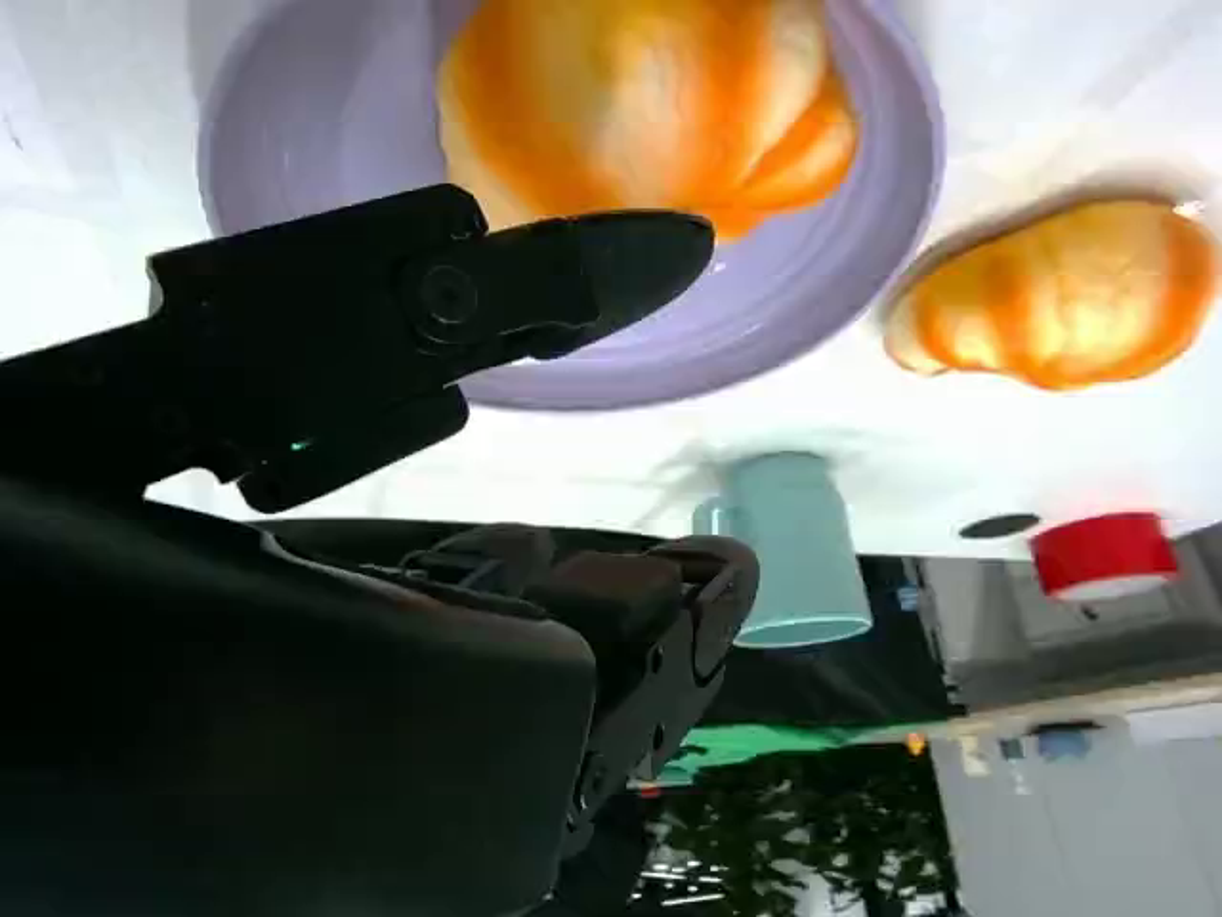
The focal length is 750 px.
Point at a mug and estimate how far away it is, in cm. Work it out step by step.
Pixel: (778, 505)
Edges: (753, 457), (801, 644)
Apparent span = sqrt((801 - 753)^2 + (644 - 457)^2) = 193 px
Real span ≈ 11.7 cm
Depth = focal length * real span / apparent span = 750 * 11.7 / 193 = 45.5 cm
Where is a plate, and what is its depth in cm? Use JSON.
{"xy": [319, 113], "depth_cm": 18.6}
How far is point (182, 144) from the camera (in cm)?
20.3
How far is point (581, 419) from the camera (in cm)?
37.3
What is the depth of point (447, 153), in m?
0.179
